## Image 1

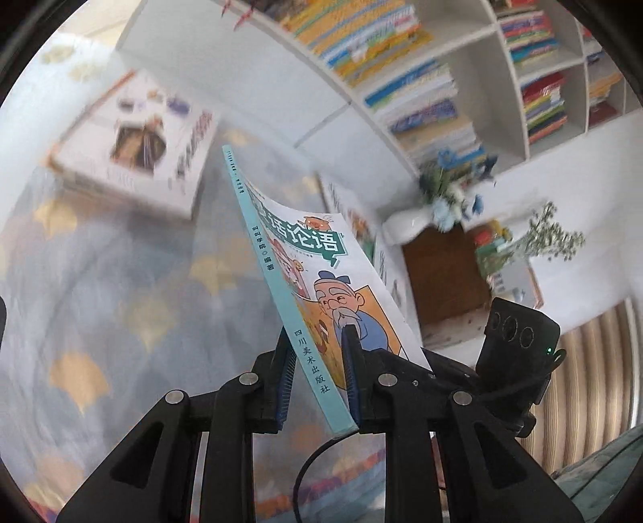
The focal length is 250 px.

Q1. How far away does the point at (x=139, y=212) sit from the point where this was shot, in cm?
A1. 21

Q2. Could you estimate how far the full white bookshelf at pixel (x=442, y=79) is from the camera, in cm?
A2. 40

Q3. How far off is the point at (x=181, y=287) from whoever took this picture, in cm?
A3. 22

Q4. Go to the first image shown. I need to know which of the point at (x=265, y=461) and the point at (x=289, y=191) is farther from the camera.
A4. point at (x=289, y=191)

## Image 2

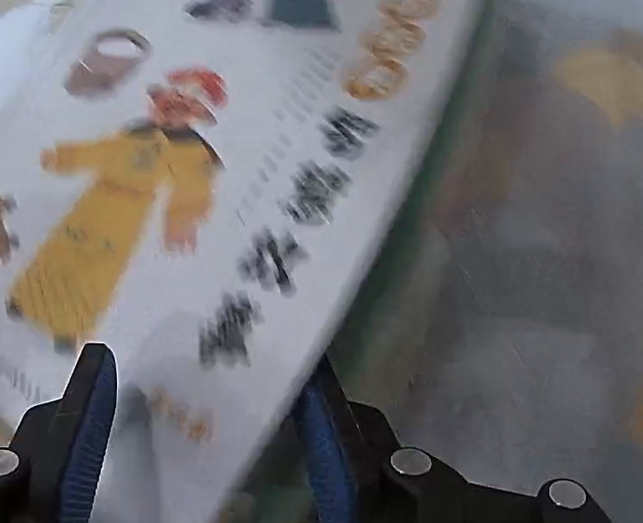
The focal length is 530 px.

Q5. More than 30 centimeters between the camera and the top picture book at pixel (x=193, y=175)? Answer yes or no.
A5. No

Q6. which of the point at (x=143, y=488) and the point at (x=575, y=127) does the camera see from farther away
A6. point at (x=575, y=127)

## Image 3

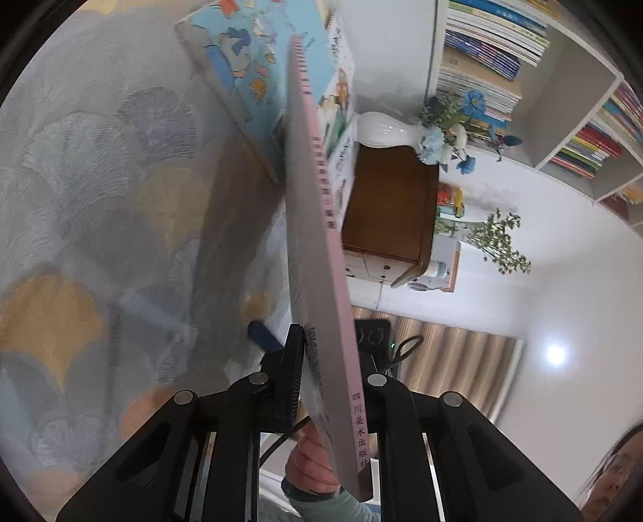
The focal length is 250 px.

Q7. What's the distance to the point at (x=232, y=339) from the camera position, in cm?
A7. 20

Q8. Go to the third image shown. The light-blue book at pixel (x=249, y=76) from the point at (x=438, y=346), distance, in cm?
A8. 207

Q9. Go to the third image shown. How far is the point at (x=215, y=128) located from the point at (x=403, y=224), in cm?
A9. 56

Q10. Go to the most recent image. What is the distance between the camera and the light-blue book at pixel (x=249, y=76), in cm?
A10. 13

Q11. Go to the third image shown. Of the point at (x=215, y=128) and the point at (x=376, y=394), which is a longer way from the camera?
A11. point at (x=215, y=128)

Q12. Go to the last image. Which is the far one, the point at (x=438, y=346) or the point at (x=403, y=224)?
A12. point at (x=438, y=346)

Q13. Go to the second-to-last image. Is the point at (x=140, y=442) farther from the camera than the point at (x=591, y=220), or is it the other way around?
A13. point at (x=591, y=220)

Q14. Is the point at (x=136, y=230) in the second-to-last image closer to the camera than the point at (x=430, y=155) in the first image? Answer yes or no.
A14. Yes

